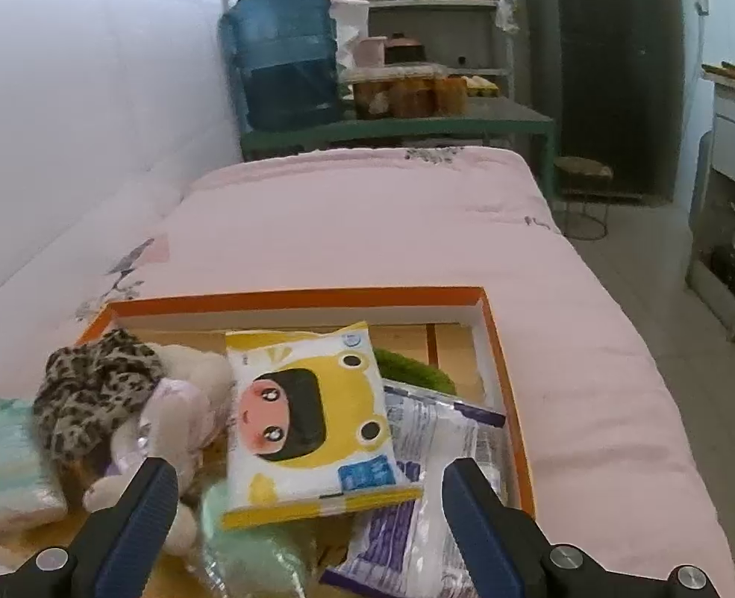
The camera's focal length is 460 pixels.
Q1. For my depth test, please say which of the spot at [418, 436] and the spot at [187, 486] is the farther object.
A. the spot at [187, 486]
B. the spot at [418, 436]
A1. B

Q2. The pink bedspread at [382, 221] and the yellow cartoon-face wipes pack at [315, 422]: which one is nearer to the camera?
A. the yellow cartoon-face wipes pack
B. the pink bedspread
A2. A

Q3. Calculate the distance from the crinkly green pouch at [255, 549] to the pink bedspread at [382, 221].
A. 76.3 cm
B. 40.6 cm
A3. B

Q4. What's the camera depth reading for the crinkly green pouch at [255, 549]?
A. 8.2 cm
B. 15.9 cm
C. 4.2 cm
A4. B

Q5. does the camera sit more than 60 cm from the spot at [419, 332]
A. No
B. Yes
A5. A

